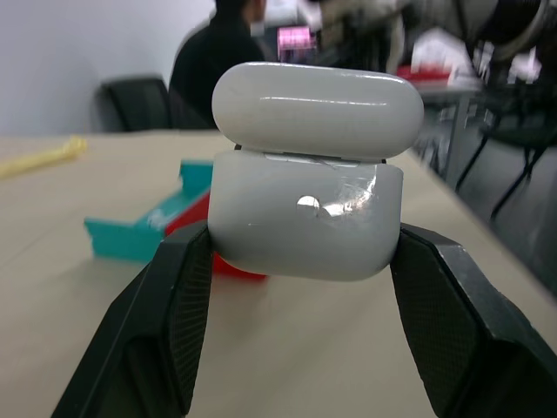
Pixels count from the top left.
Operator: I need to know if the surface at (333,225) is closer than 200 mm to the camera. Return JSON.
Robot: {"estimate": true}
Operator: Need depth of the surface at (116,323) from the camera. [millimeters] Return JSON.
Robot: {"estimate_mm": 62}
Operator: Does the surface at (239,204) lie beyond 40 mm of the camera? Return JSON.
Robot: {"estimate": true}
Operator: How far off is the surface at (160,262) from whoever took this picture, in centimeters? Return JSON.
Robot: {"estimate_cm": 7.2}
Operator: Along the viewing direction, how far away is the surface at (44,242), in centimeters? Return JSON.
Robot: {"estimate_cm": 30.6}
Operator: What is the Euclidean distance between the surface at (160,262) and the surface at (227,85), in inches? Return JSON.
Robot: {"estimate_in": 1.8}
